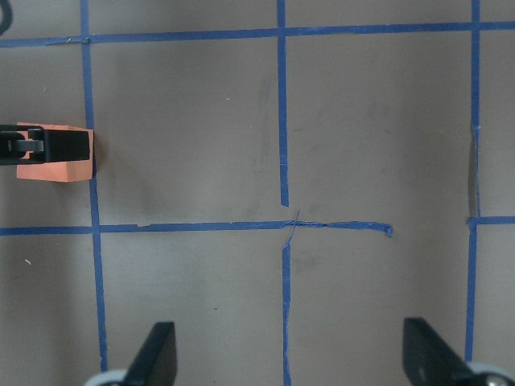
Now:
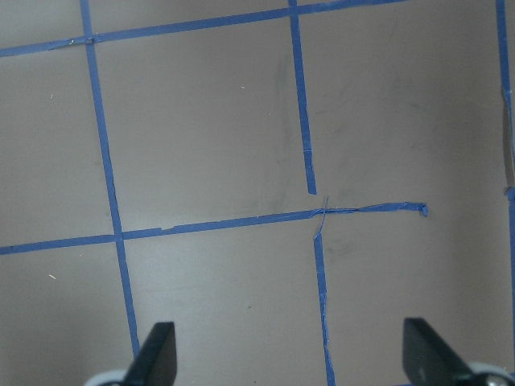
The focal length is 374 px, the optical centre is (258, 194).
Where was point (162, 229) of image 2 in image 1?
[139, 226]
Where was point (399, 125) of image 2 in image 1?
[372, 148]
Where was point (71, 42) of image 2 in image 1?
[68, 40]
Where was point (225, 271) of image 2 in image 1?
[195, 272]
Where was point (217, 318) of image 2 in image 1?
[183, 317]
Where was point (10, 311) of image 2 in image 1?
out of view
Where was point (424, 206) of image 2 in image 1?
[389, 227]
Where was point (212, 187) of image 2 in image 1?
[189, 191]
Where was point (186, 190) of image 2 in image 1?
[164, 191]
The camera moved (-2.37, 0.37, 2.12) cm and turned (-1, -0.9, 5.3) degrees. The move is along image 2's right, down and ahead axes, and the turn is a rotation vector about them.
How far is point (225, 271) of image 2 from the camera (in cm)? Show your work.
In image 1: (195, 272)
Lens distortion: small
Without the rotation = (195, 272) rotated by (1, 0.9, -5.3) degrees = (208, 270)
Parallax in x = 208 - 225 = -17 px
Pixels from centre = 208 - 258 = -50 px
Depth = (focal length * move right - pixels from centre * move ahead) / parallax = (374 * (-2.37) - (-50) * 2.12) / (-17) = (-886.38 - (-106)) / (-17) = -780.38 / (-17) = 45.9 cm
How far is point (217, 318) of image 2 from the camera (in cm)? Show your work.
In image 1: (183, 317)
Lens distortion: small
Without the rotation = (183, 317) rotated by (1, 0.9, -5.3) degrees = (201, 316)
Parallax in x = 201 - 217 = -16 px
Pixels from centre = 201 - 258 = -57 px
Depth = (focal length * move right - pixels from centre * move ahead) / parallax = (374 * (-2.37) - (-57) * 2.12) / (-16) = (-886.38 - (-120.84)) / (-16) = -765.54 / (-16) = 47.8 cm
